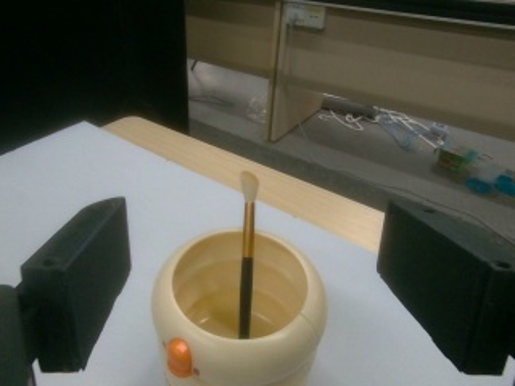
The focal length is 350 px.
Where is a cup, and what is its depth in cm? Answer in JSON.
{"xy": [208, 357], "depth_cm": 17.0}
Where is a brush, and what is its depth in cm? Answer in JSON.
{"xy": [243, 312], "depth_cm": 22.0}
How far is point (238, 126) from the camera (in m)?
2.076
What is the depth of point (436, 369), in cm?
26.0
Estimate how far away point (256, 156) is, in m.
1.820
